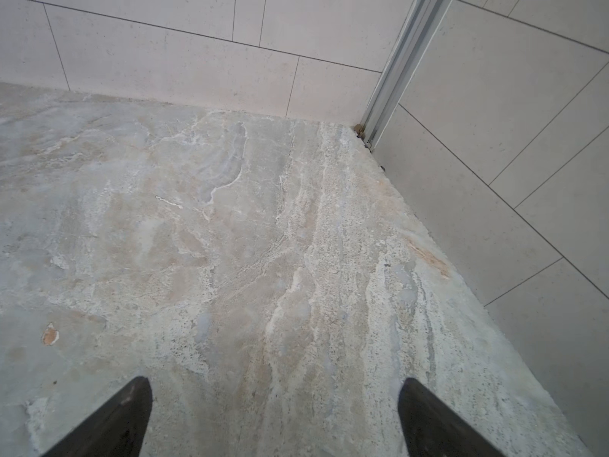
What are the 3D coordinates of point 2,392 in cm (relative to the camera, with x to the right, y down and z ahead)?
(-15.2, 7.7, 10.9)

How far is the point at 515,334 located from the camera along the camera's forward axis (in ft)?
0.944

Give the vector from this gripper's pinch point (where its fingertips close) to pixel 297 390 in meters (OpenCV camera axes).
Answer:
(0.006, 0.039, 0.060)

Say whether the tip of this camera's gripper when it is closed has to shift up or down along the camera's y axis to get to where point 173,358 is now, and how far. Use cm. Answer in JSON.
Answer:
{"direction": "down", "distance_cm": 1.9}

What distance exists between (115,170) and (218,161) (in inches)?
3.94

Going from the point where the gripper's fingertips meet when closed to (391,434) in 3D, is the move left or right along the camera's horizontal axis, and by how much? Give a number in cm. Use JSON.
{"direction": "right", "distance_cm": 6.1}

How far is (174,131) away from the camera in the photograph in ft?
0.959

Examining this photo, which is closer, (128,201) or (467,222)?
(128,201)

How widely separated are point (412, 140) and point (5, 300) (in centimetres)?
46.7

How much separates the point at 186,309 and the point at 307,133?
0.294 m

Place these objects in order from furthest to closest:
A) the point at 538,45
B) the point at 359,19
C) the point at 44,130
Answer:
the point at 359,19 > the point at 538,45 > the point at 44,130

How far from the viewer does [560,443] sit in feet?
0.606

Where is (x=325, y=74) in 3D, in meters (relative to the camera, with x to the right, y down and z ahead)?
(0.029, -0.221, 0.408)

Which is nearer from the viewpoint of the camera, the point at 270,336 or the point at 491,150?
the point at 270,336

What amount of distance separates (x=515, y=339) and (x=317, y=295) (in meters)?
0.230

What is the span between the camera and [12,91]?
0.263 metres

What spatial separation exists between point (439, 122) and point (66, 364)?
44.4cm

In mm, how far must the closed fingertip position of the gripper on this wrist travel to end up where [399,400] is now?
45

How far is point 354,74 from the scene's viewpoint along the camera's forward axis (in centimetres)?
42.6

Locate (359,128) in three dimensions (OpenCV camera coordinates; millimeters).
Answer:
(96, -168, 486)

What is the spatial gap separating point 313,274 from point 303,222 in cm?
5.6

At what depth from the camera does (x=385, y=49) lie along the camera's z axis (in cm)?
41.7

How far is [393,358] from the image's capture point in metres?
0.186

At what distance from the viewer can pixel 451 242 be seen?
0.355m

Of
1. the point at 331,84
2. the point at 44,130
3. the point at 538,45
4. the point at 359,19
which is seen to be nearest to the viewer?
the point at 44,130

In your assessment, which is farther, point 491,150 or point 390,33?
point 390,33

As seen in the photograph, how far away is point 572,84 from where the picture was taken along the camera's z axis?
25.6 centimetres
